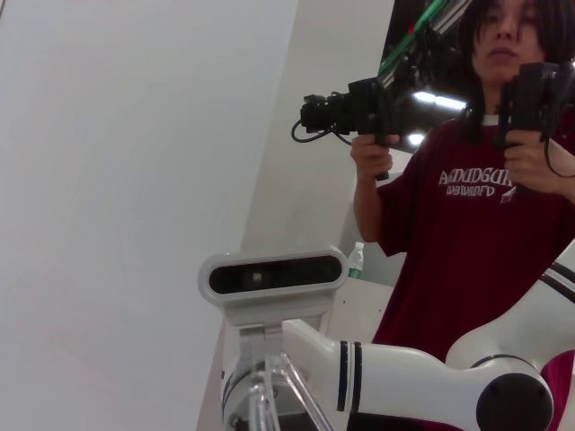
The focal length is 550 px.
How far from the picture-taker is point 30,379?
74.4cm

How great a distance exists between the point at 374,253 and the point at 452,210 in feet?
4.142

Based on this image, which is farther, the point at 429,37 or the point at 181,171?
the point at 429,37

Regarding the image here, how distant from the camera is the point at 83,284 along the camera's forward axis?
764mm

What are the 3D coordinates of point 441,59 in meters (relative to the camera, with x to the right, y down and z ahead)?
(0.383, -0.380, 1.320)

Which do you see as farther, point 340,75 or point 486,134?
point 340,75

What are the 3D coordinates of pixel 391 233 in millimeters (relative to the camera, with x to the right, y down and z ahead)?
(233, 34, 1163)

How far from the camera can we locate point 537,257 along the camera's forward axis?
92.0cm

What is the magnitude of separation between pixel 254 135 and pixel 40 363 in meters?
0.438

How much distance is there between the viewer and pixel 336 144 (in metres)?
1.996

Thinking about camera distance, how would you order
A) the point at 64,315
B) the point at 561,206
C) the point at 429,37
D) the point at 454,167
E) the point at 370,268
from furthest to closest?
the point at 370,268 → the point at 429,37 → the point at 454,167 → the point at 561,206 → the point at 64,315

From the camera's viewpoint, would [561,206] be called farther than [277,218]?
No

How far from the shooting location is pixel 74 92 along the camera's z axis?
768mm

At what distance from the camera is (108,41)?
0.781 meters

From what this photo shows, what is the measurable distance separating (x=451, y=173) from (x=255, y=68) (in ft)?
1.476

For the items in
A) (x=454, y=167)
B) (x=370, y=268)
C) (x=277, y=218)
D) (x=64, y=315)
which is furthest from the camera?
(x=370, y=268)

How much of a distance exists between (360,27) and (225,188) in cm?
139.9

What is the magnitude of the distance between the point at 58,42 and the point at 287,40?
1.082 ft

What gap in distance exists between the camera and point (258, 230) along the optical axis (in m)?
1.904

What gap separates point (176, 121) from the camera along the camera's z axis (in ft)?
2.629

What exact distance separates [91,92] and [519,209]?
2.332ft

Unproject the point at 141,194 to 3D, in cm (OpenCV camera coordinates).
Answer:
(-20.1, -3.4, 78.6)

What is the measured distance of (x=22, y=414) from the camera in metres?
0.739
